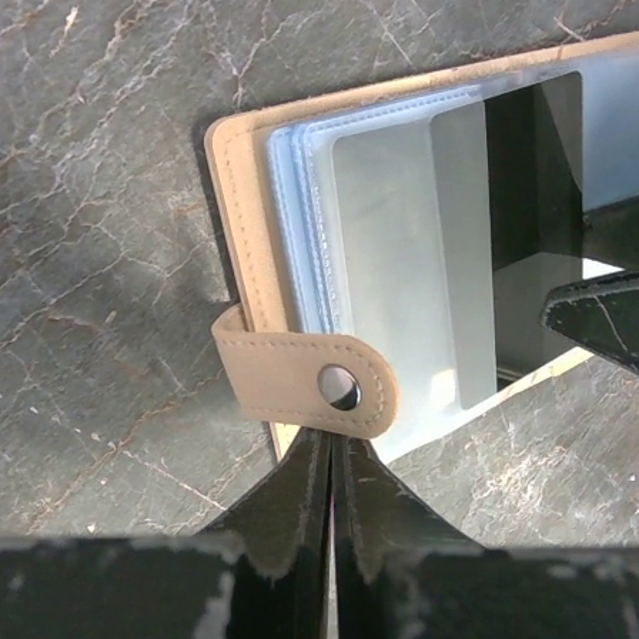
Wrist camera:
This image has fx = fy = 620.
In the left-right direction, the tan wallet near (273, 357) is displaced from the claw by 1.1 cm to the left.
